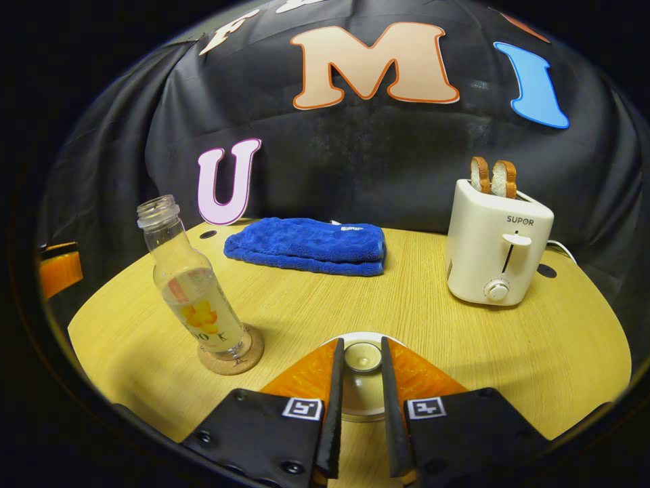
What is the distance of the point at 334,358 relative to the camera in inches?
4.50

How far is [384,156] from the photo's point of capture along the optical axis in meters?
0.46

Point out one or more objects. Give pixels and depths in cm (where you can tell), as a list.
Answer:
- toaster (497, 247): 19.5 cm
- water bottle (196, 295)
- teacup lid (362, 356): 12.3 cm
- coaster (235, 365): 19.5 cm
- folded blue towel (308, 245): 41.2 cm

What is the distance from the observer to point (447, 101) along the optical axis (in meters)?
0.32

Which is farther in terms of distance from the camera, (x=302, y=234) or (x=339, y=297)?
(x=302, y=234)

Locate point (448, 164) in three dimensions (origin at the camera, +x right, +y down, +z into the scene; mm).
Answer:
(268, -208, 399)

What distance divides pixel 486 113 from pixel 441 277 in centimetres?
42.4

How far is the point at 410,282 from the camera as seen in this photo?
321mm

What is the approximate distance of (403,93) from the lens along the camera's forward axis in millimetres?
352

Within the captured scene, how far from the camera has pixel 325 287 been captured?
13.30 inches

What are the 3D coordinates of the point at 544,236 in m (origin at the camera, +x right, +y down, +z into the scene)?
(0.257, -0.013, 0.157)

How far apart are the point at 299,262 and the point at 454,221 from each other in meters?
0.28

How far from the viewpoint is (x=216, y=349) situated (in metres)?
0.19

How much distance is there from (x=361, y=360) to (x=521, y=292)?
0.25 m

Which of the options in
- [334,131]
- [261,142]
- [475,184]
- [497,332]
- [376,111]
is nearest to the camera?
[497,332]

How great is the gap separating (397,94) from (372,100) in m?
0.06

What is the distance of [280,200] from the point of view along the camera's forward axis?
631mm

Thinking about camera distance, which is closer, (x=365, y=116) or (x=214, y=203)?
(x=365, y=116)
